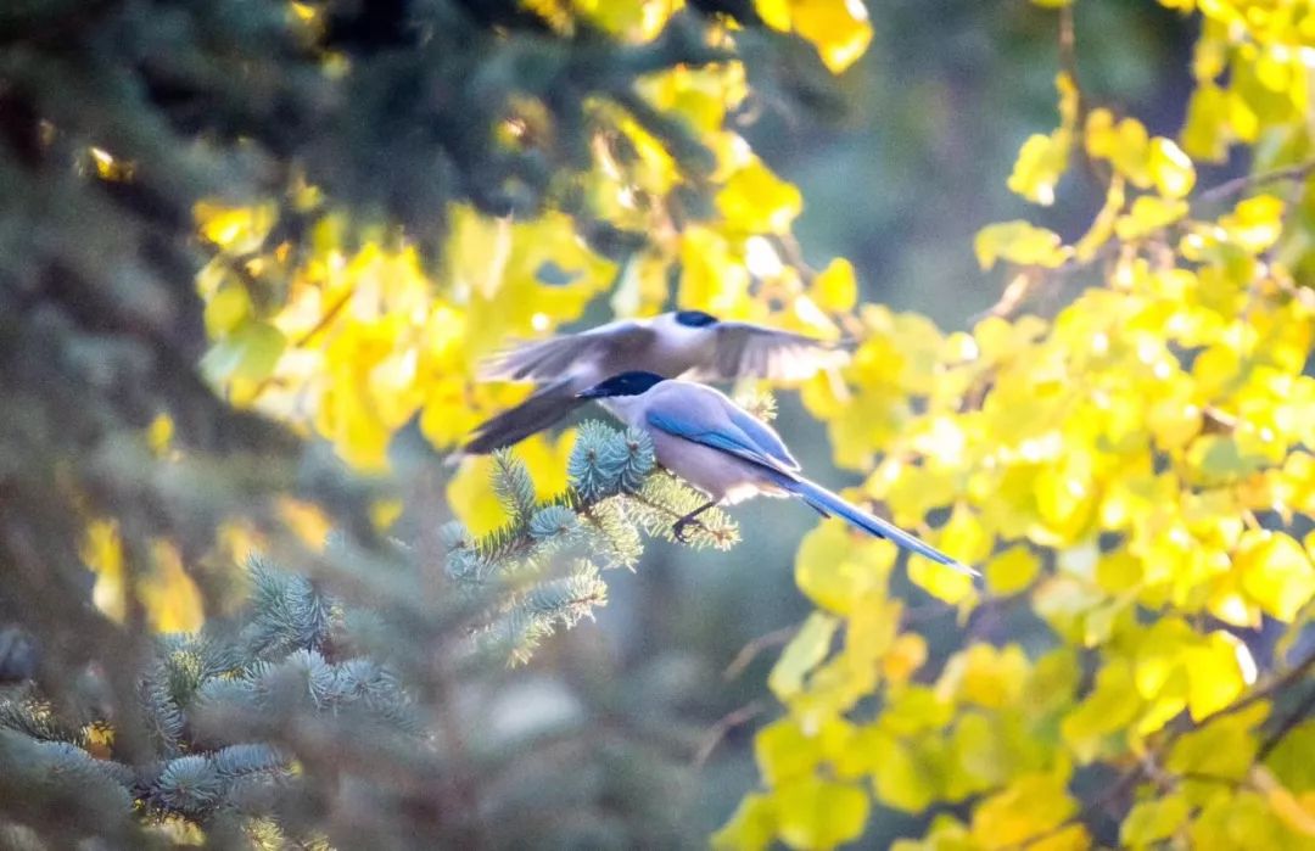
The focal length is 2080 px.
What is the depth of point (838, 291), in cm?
186.1
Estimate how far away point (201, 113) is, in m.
1.503
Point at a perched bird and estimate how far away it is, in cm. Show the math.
Pixel: (729, 452)
Opposite edges: (596, 385), (974, 574)
Size in the image = √((974 − 596)² + (574 − 385)²) = 423 px
Real size ≈ 31.0 cm
Depth = focal length × real size / size in the image = 2080 × 31.0 / 423 = 152.4 cm
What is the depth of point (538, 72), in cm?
147.8
